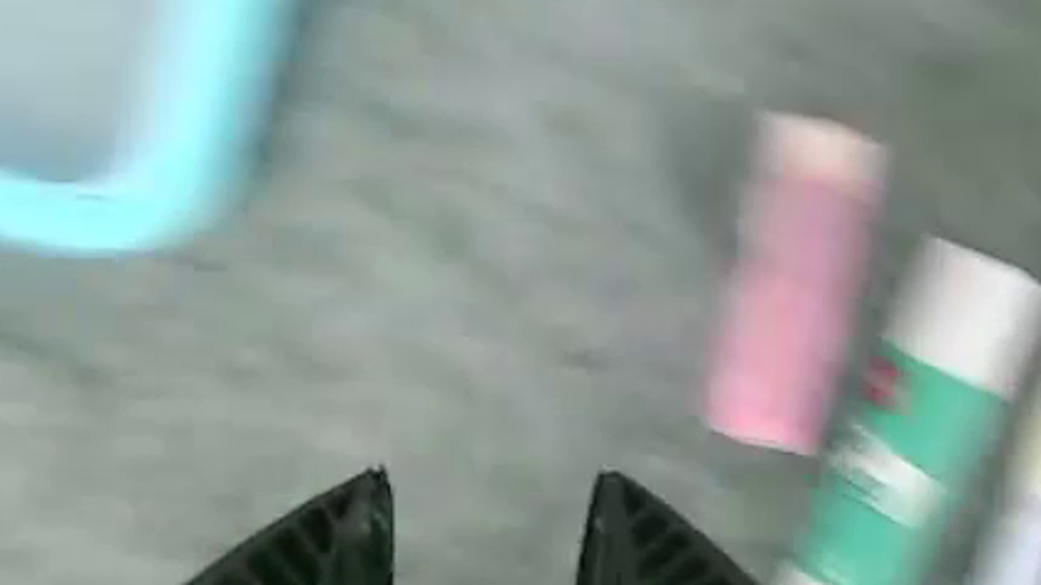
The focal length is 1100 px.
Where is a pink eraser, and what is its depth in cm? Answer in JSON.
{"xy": [794, 278], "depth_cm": 20.3}
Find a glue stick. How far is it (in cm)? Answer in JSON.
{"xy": [912, 448], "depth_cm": 21.1}
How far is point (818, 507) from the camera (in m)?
0.231
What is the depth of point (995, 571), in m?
0.236
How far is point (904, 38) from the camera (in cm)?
21.1
